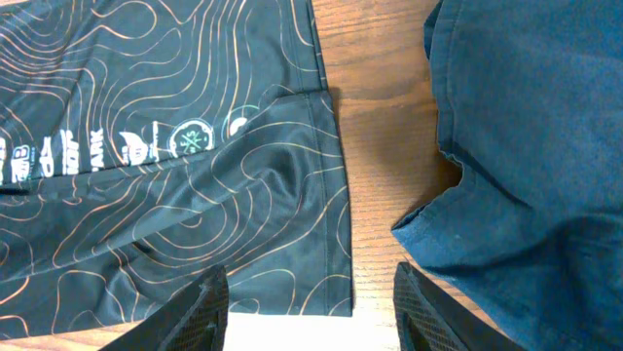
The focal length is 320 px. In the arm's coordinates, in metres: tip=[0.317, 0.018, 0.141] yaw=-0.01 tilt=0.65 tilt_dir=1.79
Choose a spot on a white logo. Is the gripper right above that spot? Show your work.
White logo: pixel (70, 145)
Spot straight below the gripper: (343, 258)
Error right in the picture ≈ -0.260 m
Error up in the picture ≈ 0.100 m
Picture right, in the arm's axes = (cos(yaw), sin(yaw)) = (cos(-0.01), sin(-0.01)) = (1.000, -0.010)
Picture up, in the arm's axes = (-sin(yaw), cos(yaw)) = (0.010, 1.000)
Move = error right × picture right + error up × picture up = -0.260 × (1.000, -0.010) + 0.100 × (0.010, 1.000) = (-0.259, 0.103) m
Target = tip + move = (0.317, 0.018) + (-0.259, 0.103) = (0.058, 0.121) m
Distance to move = √((-0.259)² + 0.103²) = 0.279 m
Lined up (within 0.02 m)? 0.279 ≥ 0.02, so no
